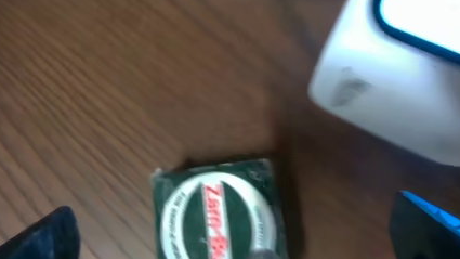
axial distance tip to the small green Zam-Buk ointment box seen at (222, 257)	0.050 m
